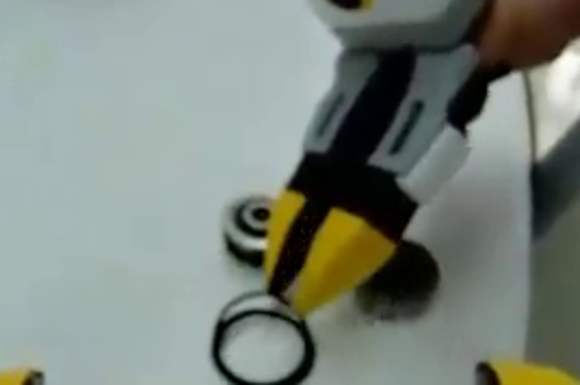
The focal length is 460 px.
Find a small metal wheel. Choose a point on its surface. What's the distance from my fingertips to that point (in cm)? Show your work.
Where the fingertips would meet: at (264, 374), depth ≈ 11.6 cm
Small metal wheel: at (247, 217), depth ≈ 24.2 cm
Forward = object depth − fingertip depth = 24.2 − 11.6 = 12.6 cm
Right of the fingertips ≈ -0.5 cm
Down from the fingertips ≈ -2.8 cm
Total distance = √(forward² + right² + down²) = √(12.6² + (-0.5)² + (-2.8)²) = 12.9 cm
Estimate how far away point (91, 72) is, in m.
0.428
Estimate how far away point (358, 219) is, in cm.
18.0
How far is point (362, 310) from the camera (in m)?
0.216
